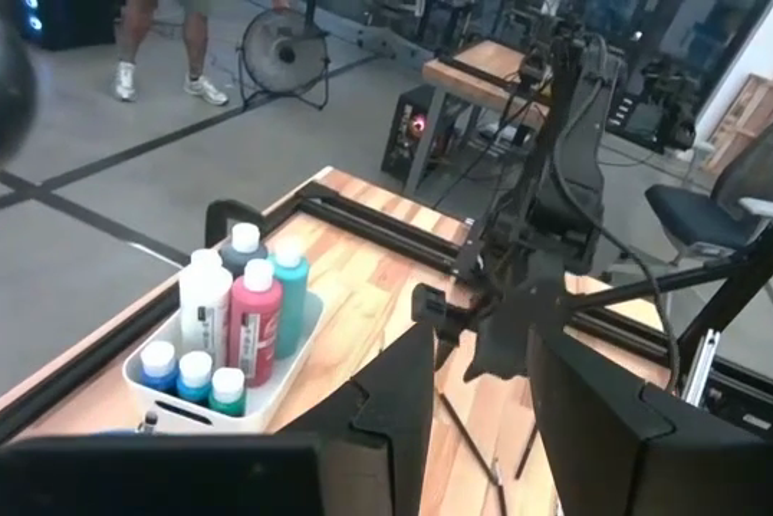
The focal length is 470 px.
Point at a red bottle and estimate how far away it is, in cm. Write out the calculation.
Location: (257, 289)
Edges: (230, 319), (277, 325)
Apparent size = √((277 − 230)² + (325 − 319)²) = 47 px
Real size ≈ 4.7 cm
Distance from the camera = focal length × real size ÷ apparent size = 470 × 4.7 ÷ 47 = 47.0 cm
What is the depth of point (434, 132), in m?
2.017
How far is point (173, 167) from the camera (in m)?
2.226
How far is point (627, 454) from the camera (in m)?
0.063
